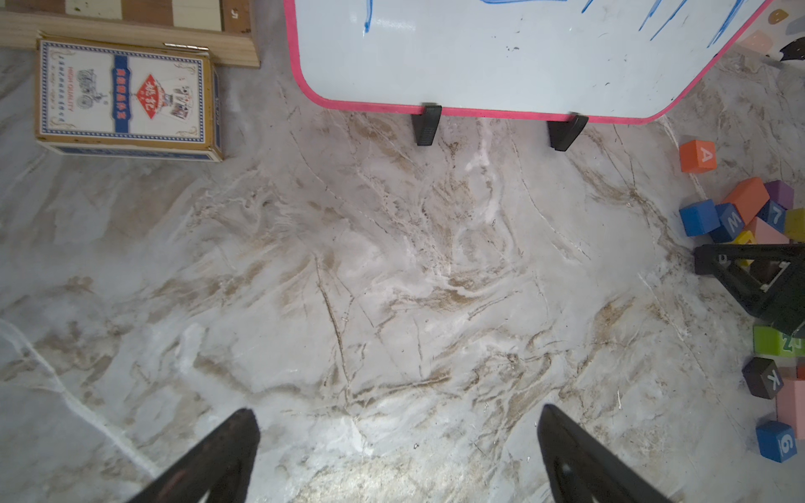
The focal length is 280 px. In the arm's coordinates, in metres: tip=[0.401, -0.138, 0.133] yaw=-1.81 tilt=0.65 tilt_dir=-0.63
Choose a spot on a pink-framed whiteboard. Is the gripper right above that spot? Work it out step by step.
Pink-framed whiteboard: pixel (387, 56)
Going straight down, the gripper lands at: (353, 355)
Error right in the picture ~ 0.012 m
Error up in the picture ~ 0.182 m
Picture right, in the arm's axes = (cos(yaw), sin(yaw)) = (cos(-1.81), sin(-1.81)) = (-0.237, -0.972)
Picture up, in the arm's axes = (-sin(yaw), cos(yaw)) = (0.972, -0.237)
Move = error right * picture right + error up * picture up = 0.012 * (-0.237, -0.972) + 0.182 * (0.972, -0.237) = (0.174, -0.055) m
Target = tip + move = (0.401, -0.138) + (0.174, -0.055) = (0.575, -0.193) m
Length of the move = sqrt(0.174**2 + (-0.055)**2) = 0.182 m
Lined up (within 0.02 m)? 0.182 >= 0.02, so no
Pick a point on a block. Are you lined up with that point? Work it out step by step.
Block: pixel (697, 152)
Going straight down, the gripper lands at: (353, 355)
Error right in the picture ~ 0.355 m
Error up in the picture ~ 0.180 m
Picture right, in the arm's axes = (cos(yaw), sin(yaw)) = (cos(-1.81), sin(-1.81)) = (-0.237, -0.972)
Picture up, in the arm's axes = (-sin(yaw), cos(yaw)) = (0.972, -0.237)
Move = error right * picture right + error up * picture up = 0.355 * (-0.237, -0.972) + 0.180 * (0.972, -0.237) = (0.091, -0.388) m
Target = tip + move = (0.401, -0.138) + (0.091, -0.388) = (0.492, -0.526) m
Length of the move = sqrt(0.091**2 + (-0.388)**2) = 0.399 m
Lined up (within 0.02 m)? 0.399 >= 0.02, so no
